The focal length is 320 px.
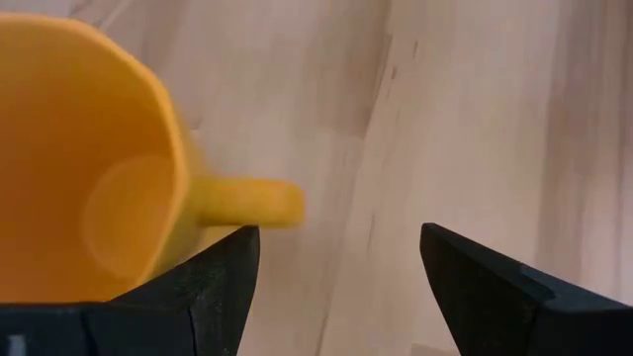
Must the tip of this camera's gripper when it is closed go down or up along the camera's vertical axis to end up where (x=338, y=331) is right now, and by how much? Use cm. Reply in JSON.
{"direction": "down", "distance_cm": 6.0}

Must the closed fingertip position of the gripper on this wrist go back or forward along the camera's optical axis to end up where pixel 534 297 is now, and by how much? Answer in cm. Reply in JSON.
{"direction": "back", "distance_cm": 5.0}

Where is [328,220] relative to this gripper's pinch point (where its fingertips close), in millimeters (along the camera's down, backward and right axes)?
(3, -66, -3)

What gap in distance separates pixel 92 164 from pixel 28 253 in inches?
1.75

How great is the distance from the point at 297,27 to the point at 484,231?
165 millimetres

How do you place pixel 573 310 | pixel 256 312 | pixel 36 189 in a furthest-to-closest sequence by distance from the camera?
pixel 256 312 → pixel 36 189 → pixel 573 310

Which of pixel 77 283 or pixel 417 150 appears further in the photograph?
pixel 417 150

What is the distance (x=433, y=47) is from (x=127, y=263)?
215 mm

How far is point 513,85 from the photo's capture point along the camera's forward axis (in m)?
0.203

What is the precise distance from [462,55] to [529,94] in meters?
0.049

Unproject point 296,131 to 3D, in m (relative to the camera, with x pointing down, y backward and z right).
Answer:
(-0.028, -0.184, -0.010)

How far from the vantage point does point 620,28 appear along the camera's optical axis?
21.9 cm

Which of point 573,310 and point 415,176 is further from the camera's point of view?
point 415,176

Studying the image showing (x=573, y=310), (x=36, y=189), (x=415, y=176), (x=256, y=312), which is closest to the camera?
(x=573, y=310)

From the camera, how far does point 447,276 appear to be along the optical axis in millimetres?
89

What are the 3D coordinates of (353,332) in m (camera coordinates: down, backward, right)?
(0.079, -0.165, 0.020)

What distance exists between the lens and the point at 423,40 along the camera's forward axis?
20.3 centimetres

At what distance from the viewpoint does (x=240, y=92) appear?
18.5 centimetres

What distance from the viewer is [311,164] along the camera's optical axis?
18.0 centimetres

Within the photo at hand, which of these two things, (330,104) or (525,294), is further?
(330,104)

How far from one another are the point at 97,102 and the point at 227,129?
0.073 m

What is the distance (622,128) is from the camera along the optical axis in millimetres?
204

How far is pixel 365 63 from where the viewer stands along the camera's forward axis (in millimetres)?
196

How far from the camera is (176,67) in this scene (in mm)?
185

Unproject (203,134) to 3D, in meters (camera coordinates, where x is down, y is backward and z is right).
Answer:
(-0.025, -0.178, -0.062)

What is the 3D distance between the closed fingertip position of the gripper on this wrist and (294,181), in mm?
74
